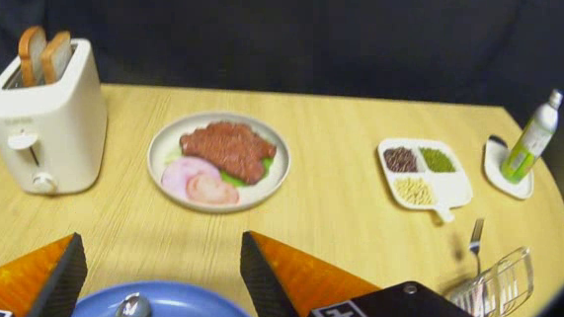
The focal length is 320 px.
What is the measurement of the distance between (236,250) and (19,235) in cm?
26.6

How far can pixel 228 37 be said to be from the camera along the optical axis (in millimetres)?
637

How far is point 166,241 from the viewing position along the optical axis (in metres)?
0.35

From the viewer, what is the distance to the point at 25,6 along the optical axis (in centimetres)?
52.9

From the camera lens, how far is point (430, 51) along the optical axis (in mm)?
660

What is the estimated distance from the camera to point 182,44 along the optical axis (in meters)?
0.65

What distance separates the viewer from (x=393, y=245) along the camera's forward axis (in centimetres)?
39.1

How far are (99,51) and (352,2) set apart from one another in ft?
2.02

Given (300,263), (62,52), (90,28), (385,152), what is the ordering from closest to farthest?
(300,263)
(62,52)
(385,152)
(90,28)

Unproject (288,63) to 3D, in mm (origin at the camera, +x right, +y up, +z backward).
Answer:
(23, 233, -688)

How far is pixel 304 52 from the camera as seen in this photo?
668 millimetres

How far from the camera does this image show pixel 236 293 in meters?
0.32

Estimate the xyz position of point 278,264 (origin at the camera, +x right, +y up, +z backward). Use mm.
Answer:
(1, -48, -125)

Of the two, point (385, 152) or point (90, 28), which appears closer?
point (385, 152)

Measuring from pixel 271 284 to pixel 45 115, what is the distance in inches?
12.21

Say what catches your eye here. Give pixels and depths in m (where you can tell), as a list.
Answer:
- wire cutlery holder (501, 287)
- toaster (46, 124): 0.280 m
- fork (476, 238)
- bottle (533, 139)
- wooden counter (343, 213): 0.428 m
- food plate (219, 162): 0.446 m

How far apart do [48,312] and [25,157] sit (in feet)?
1.03

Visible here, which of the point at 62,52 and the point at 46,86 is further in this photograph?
the point at 62,52
